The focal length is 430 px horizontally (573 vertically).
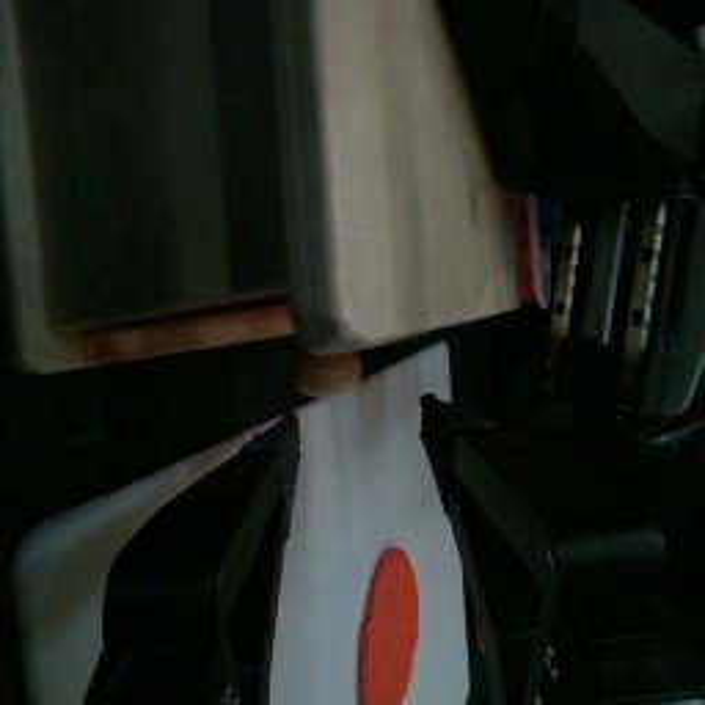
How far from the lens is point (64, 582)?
11.1cm

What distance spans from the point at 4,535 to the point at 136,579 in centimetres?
6.3

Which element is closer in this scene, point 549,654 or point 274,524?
point 549,654

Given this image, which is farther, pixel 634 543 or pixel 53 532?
pixel 53 532

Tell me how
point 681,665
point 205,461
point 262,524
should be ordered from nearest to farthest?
point 681,665 → point 262,524 → point 205,461

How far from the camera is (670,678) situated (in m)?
0.065

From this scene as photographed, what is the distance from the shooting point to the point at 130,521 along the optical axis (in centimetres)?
12.7

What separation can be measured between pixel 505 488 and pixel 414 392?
21.5 centimetres

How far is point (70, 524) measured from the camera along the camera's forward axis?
11.4 centimetres

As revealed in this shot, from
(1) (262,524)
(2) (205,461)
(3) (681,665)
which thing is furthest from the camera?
(2) (205,461)

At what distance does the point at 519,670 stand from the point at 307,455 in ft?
0.378

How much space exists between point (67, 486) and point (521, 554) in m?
0.117

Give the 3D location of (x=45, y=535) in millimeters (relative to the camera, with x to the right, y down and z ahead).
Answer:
(-79, 34, 109)

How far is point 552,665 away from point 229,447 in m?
0.120

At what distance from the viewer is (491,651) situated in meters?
0.102

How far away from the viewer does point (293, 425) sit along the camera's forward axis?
0.129 meters

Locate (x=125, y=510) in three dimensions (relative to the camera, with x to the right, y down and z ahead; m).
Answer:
(-0.068, 0.034, 0.126)

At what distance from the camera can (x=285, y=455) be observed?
117 millimetres

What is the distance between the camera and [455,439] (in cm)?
11.5

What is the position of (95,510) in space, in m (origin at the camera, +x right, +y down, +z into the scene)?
(-0.073, 0.032, 0.119)

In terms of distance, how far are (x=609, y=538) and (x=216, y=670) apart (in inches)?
2.67

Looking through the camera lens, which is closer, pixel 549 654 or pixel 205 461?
pixel 549 654

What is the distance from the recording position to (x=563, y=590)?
0.236ft
